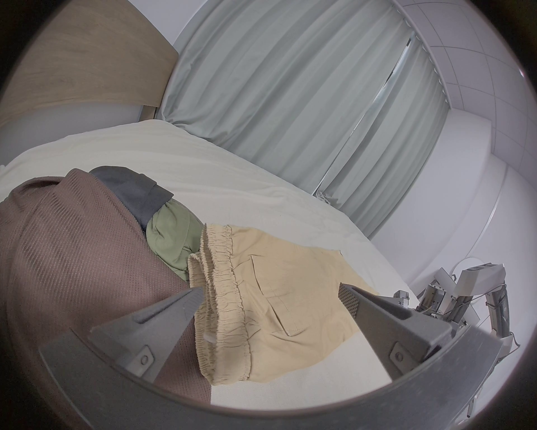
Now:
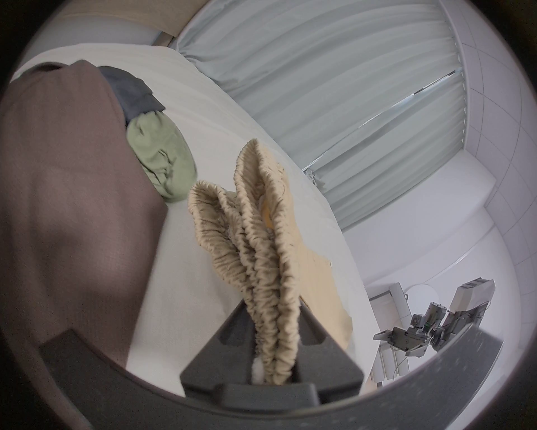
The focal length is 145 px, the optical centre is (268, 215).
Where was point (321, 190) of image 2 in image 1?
[336, 206]
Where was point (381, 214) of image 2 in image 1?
[402, 207]
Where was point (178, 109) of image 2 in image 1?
[185, 187]
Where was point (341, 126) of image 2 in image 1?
[334, 140]
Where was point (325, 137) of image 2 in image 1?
[323, 156]
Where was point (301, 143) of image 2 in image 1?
[303, 170]
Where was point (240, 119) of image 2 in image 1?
[241, 169]
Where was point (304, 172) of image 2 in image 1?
[315, 195]
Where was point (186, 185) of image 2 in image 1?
hidden
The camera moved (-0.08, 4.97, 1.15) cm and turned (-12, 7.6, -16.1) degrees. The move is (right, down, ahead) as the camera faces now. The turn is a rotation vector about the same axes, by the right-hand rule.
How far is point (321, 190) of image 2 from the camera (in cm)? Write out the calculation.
Same point in image 1: (336, 206)
Lens distortion: small
With the camera's turn undone = (336, 206) rotated by (12, -7.6, 16.1) degrees = (319, 193)
Parallax in y = 193 − 190 = 3 px, too small to triangulate
Estimated depth ≈ 154.9 cm
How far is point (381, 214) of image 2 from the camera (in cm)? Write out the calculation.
Same point in image 1: (402, 207)
Lens distortion: too large to triangulate
Estimated depth ≈ 178.8 cm
